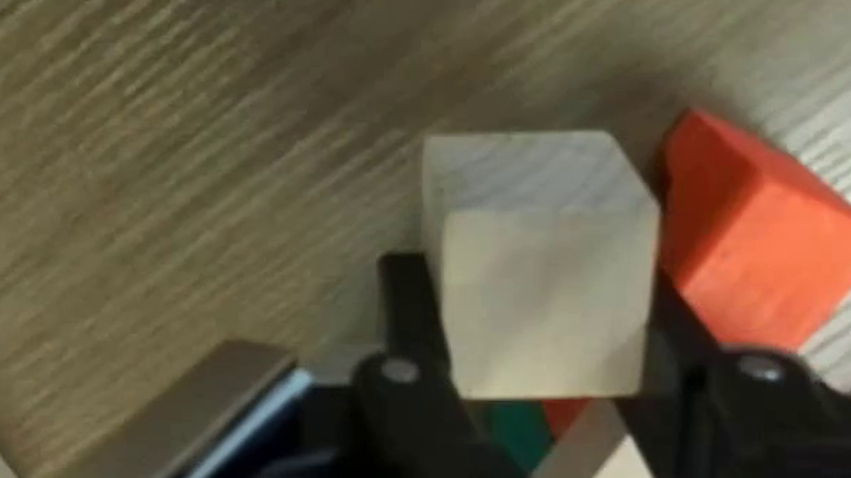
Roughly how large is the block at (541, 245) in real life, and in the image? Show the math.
Real size ≈ 4.1 cm
Edges: (538, 132), (545, 396)
Apparent size = √((545 − 538)² + (396 − 132)²) = 264 px
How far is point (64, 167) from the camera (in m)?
0.18
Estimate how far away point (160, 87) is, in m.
0.18
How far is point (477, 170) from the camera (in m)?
0.15
